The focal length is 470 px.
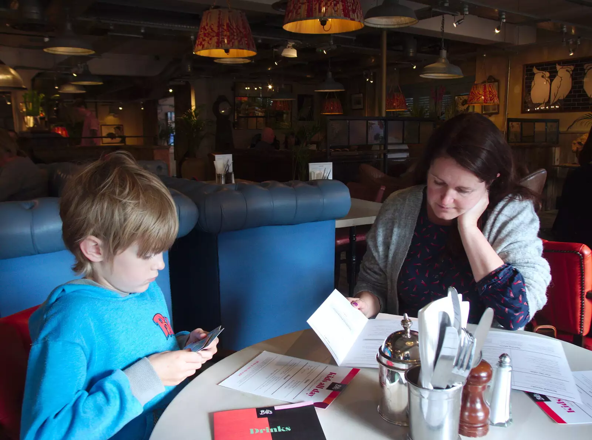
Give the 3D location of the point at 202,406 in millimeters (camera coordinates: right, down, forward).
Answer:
(-189, 377, 954)

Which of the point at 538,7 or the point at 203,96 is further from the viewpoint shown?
the point at 203,96

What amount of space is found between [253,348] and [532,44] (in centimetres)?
996

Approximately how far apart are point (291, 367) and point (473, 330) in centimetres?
51

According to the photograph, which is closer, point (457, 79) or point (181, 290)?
point (181, 290)

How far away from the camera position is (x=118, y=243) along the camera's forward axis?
1.00m

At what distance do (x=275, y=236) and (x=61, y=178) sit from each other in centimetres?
210

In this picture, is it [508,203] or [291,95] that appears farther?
[291,95]

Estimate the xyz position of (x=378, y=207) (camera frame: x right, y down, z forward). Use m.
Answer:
(0.59, -0.09, 3.40)

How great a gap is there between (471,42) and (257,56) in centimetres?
422

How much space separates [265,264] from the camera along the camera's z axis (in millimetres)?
2656

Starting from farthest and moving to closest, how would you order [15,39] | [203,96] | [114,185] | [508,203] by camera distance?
[203,96], [15,39], [508,203], [114,185]

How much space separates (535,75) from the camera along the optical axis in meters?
8.20

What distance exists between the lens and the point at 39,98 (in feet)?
35.9

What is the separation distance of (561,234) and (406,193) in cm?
161

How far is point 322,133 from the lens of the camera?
505 inches

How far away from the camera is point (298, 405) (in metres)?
0.95

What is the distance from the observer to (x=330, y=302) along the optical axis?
117 cm

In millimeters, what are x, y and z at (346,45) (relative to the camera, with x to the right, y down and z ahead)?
(928, -3190, 8648)

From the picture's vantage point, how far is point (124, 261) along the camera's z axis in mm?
1016

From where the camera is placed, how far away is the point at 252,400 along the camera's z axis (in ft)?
3.21

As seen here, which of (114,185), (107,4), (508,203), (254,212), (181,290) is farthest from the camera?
(107,4)

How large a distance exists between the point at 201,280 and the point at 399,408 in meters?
2.01
